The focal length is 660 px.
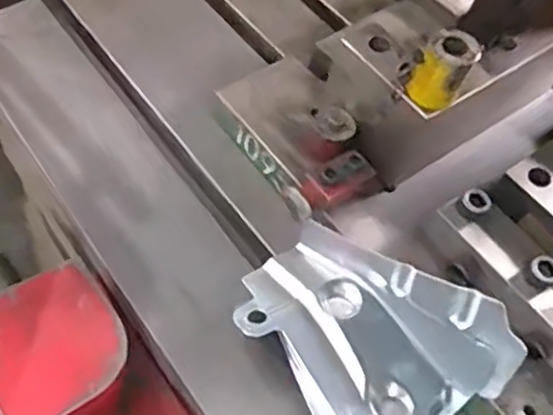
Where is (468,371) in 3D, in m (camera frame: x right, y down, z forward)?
(0.144, 0.124, 0.540)

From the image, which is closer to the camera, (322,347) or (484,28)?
(322,347)

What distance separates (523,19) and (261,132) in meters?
0.268

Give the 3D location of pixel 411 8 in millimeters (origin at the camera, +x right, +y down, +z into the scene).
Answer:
(153, -230, 769)

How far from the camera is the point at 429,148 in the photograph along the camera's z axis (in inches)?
26.38

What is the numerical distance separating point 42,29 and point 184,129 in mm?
196

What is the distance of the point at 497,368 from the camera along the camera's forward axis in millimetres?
536

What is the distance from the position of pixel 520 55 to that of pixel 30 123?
481mm

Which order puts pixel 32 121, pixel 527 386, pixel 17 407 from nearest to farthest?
pixel 17 407 < pixel 527 386 < pixel 32 121

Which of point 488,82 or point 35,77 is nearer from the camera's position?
point 488,82

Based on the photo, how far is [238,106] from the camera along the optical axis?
0.663m

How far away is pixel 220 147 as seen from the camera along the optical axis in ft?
2.359

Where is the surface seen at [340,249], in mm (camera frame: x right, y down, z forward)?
(53, 34, 575)

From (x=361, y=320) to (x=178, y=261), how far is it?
0.567 ft

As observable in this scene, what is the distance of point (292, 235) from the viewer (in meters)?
0.598

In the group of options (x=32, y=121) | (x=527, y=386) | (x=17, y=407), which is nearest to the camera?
(x=17, y=407)

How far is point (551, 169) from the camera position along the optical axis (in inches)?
23.63

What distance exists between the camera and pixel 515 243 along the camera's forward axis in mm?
580

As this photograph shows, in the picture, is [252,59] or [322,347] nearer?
[322,347]

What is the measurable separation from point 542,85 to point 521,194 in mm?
189

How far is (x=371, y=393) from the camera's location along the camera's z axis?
1.674 feet

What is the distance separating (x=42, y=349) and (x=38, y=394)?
35 millimetres

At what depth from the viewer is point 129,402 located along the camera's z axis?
22.97 inches
